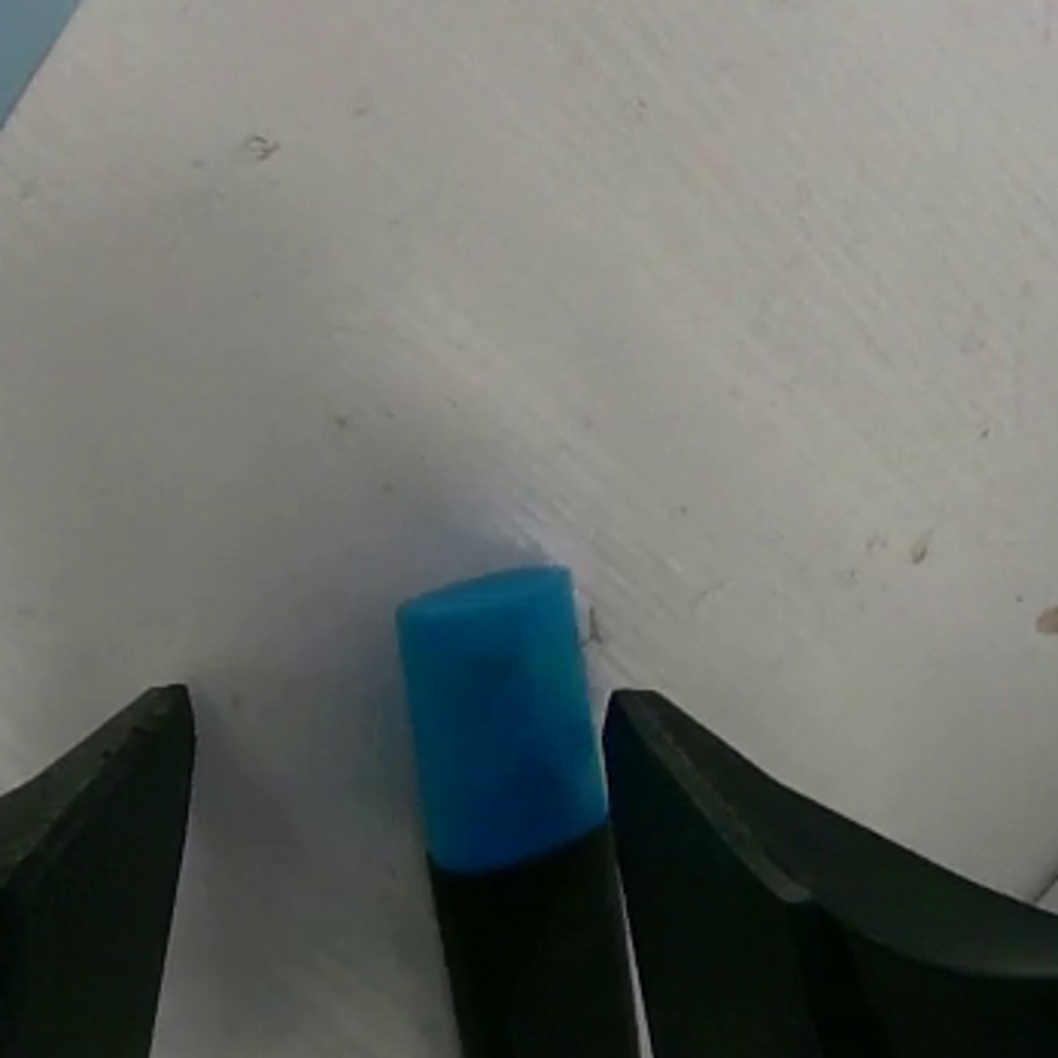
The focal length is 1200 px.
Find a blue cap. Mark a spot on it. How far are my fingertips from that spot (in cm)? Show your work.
Where the fingertips would meet: at (394, 725), depth ≈ 14.9 cm
Blue cap: at (494, 712), depth ≈ 14.3 cm
Forward = object depth - fingertip depth = 14.3 - 14.9 = -0.6 cm
Right of the fingertips ≈ 1.2 cm
Down from the fingertips ≈ -0.2 cm
Distance = sqrt(forward^2 + right^2 + down^2) = sqrt((-0.6)^2 + 1.2^2 + (-0.2)^2) = 1.4 cm
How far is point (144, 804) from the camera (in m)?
0.125
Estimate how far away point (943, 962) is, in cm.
6.3
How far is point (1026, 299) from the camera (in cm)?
16.3
